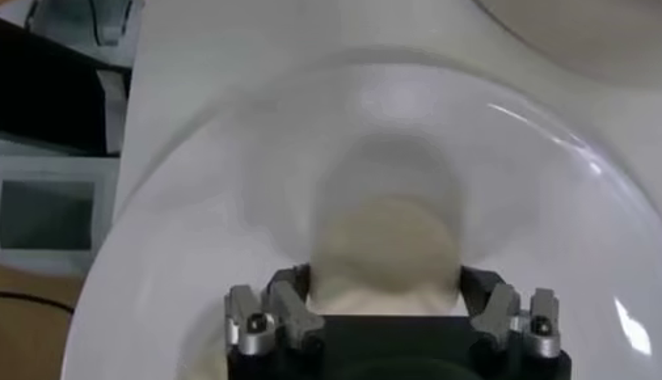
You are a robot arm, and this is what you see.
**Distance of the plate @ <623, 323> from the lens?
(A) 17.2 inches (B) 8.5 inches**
B

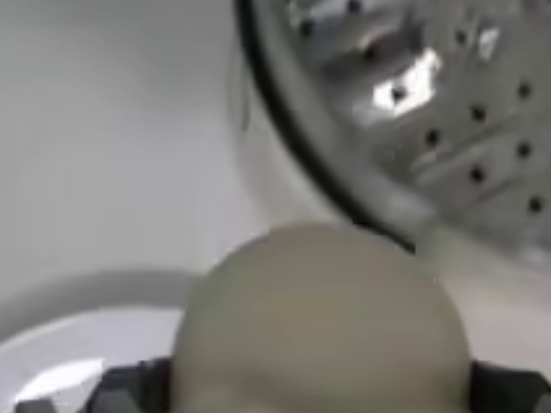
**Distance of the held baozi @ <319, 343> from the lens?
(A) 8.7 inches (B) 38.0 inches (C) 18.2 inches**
A

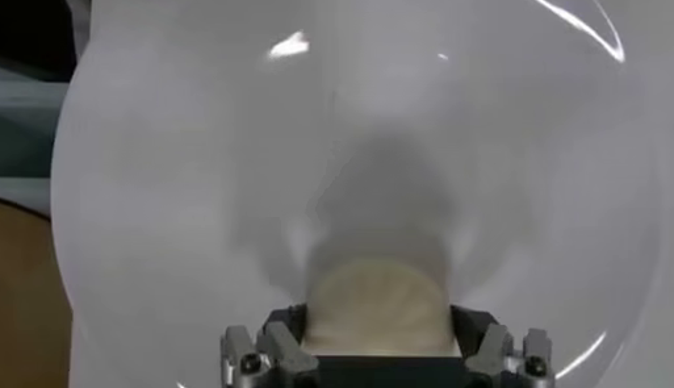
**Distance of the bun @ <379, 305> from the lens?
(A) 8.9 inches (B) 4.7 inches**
A

